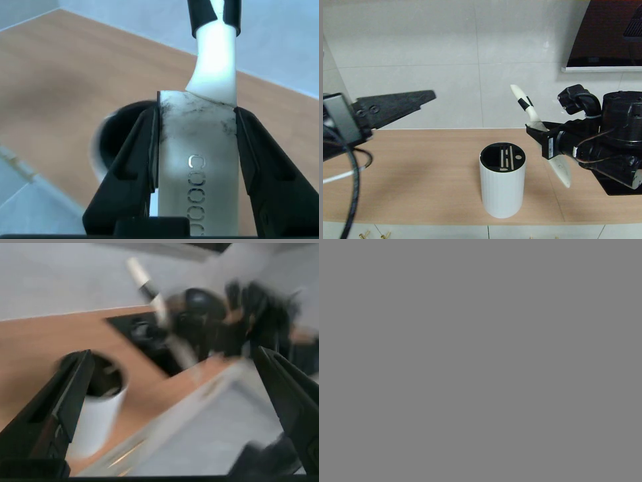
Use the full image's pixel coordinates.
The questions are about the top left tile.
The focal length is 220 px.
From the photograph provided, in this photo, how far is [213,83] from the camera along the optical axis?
12.6 centimetres

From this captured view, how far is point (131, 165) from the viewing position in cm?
9.1

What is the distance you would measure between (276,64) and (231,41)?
0.619 meters

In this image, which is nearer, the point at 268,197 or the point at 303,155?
the point at 268,197

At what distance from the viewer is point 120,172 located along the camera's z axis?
0.088m

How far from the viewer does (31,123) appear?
610 mm

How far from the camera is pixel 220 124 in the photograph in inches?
4.81

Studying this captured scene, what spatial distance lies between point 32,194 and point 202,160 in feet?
4.872

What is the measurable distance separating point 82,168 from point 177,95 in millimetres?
438

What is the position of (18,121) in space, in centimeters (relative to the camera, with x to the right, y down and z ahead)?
(-37.3, 0.5, 61.8)

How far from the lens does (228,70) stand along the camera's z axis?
12.9cm

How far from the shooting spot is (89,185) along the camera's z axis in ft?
1.569

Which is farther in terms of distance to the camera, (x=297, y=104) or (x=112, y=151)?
(x=297, y=104)

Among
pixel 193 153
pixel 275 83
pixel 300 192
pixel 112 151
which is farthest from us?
pixel 275 83

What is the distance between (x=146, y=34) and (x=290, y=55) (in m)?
0.530

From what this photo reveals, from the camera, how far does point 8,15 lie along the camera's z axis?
3.024ft

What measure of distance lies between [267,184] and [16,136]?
64.1 centimetres

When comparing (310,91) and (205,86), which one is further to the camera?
(310,91)

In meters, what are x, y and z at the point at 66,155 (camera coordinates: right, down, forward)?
(-0.214, 0.085, 0.533)

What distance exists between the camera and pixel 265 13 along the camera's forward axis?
57.6 centimetres

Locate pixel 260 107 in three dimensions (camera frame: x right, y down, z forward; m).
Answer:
(0.295, -0.036, 0.614)

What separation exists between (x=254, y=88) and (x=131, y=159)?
2.193ft

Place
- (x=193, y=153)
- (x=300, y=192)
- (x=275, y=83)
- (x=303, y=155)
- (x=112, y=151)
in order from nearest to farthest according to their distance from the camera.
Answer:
(x=300, y=192) → (x=193, y=153) → (x=112, y=151) → (x=303, y=155) → (x=275, y=83)
